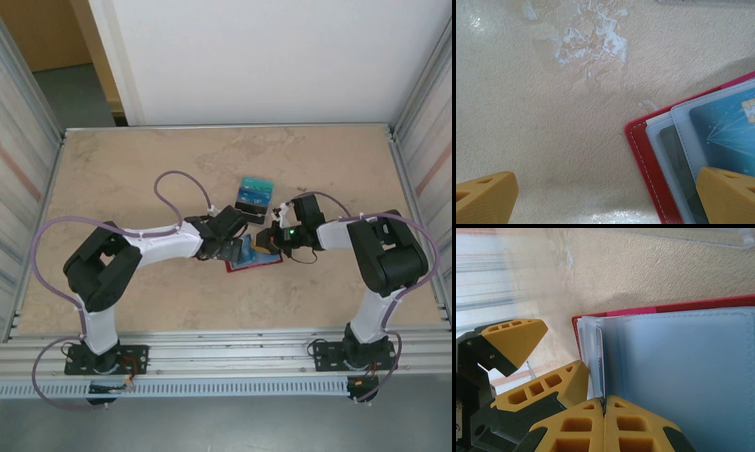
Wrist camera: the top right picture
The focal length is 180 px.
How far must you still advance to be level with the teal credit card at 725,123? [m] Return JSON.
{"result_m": 0.009}
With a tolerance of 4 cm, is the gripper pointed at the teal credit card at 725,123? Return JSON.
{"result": false}
